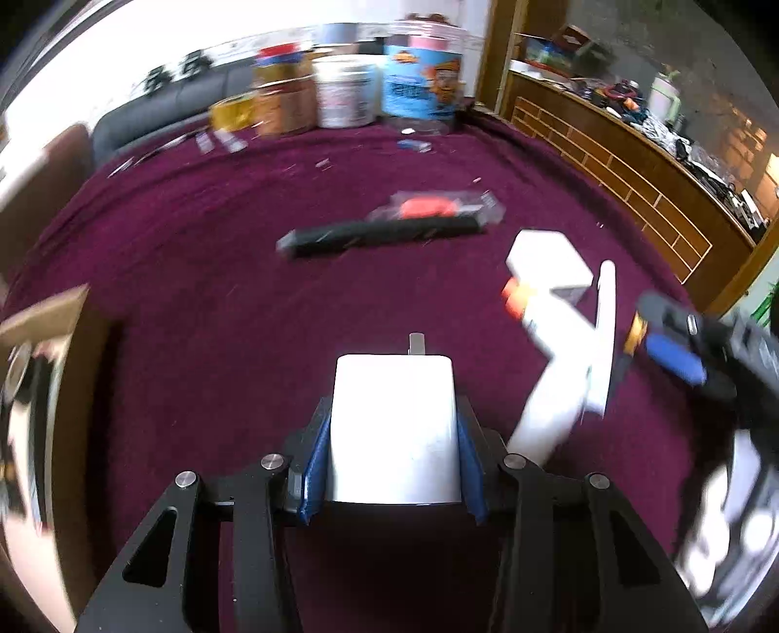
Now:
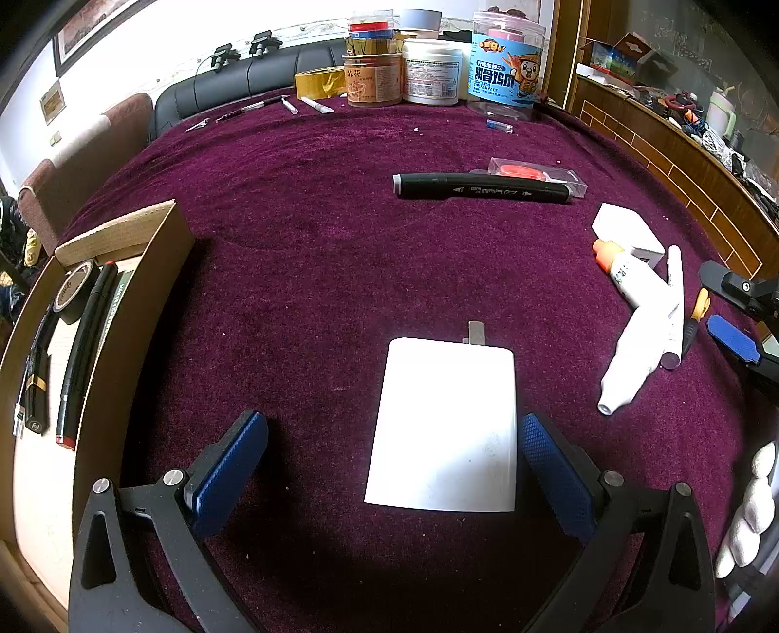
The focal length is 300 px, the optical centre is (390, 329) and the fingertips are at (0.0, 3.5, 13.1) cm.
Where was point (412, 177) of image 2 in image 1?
[301, 239]
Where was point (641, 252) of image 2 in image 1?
[560, 290]
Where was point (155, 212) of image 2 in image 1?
[70, 304]
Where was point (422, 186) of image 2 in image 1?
[311, 247]
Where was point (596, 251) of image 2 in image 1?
[507, 295]
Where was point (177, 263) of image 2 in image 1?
[98, 353]
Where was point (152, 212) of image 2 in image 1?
[68, 304]
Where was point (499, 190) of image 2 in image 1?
[399, 235]
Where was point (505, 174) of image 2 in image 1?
[406, 215]
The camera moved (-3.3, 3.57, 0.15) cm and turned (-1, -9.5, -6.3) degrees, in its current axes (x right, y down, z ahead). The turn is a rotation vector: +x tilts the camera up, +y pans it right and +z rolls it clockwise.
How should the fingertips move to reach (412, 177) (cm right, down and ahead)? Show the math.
Same point in image 1: (301, 239)
Lens distortion: too large to triangulate
Estimated depth ≈ 18.4 cm
Right of the camera ≈ 1.5 cm
Down from the camera ≈ -10.2 cm
Offset = (right, down, depth) − fingertips = (1.5, -10.2, 18.4) − (0.0, 3.5, 13.1) = (1.5, -13.7, 5.3) cm
Would closing now pinch that exact spot? no
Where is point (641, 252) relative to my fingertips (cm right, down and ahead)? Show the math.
Same point in image 1: (560, 290)
Lens distortion: too large to triangulate
Estimated depth ≈ 14.5 cm
Right of the camera ≈ 17.1 cm
Down from the camera ≈ -5.2 cm
Offset = (right, down, depth) − fingertips = (17.1, -5.2, 14.5) − (0.0, 3.5, 13.1) = (17.1, -8.7, 1.4) cm
Would closing now pinch that exact spot? no
